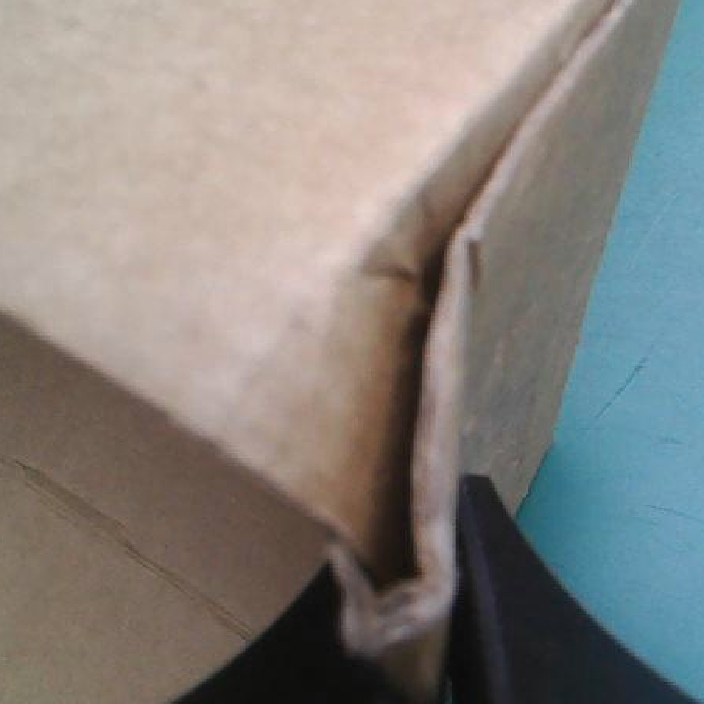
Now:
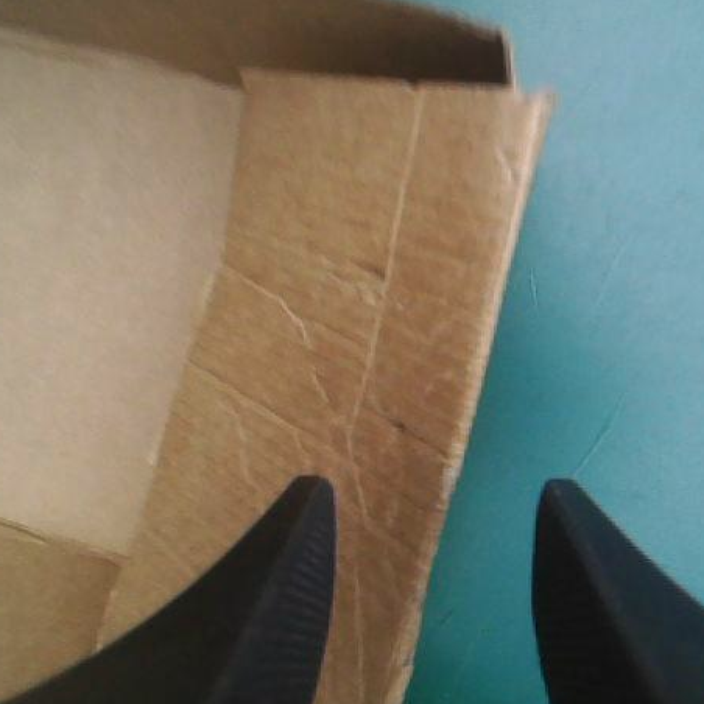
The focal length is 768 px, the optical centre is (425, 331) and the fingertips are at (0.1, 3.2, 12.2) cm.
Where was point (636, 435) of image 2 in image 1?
[671, 378]
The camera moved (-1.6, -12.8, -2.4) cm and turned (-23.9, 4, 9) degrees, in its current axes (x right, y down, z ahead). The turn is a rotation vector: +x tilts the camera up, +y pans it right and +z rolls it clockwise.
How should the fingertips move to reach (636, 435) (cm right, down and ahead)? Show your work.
Same point in image 1: (671, 378)
Lens distortion: small
Corrected for the turn = (671, 378) rotated by (23.9, -4, -9) degrees = (607, 11)
Parallax in y = 11 - 435 = -424 px
Pixels from centre = 11 - 331 = -320 px
Depth = (focal length · move down - pixels from centre · move ahead) / parallax = (768 · (-12.8) - (-320) · (-2.4)) / (-424) = (-9830.4 - 768) / (-424) = -10598.4 / (-424) = 25.0 cm
Right of the camera = (x - centre x) · depth / focal length = (636 - 425) · 25.0 / 768 = 6.9 cm
Down from the camera = (y - centre y) · depth / focal length = (435 - 331) · 25.0 / 768 = 3.4 cm
Offset = (right, down, depth) - fingertips = (6.9, 3.4, 25.0) - (0.1, 3.2, 12.2) = (6.8, 0.2, 12.8) cm
Between the fingers? no
